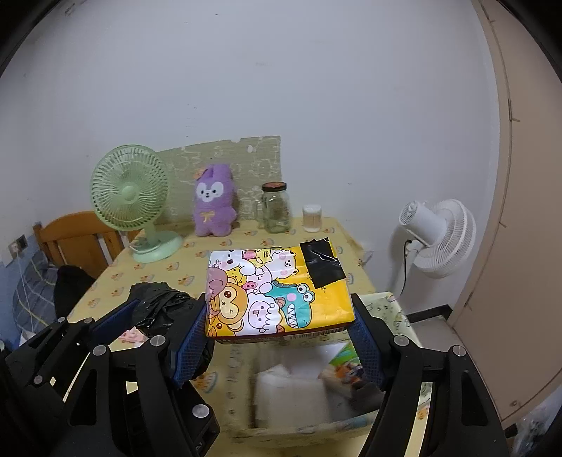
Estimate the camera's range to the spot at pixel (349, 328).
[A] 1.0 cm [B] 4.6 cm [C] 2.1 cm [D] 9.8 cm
D
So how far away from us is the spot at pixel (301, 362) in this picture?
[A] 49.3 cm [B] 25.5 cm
B
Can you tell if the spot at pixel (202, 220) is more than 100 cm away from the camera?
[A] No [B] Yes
A
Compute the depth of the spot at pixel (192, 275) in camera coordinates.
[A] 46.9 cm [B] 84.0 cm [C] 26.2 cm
A
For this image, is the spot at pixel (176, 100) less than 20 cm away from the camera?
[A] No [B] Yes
A
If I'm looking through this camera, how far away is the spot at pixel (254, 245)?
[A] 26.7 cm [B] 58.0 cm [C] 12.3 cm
B
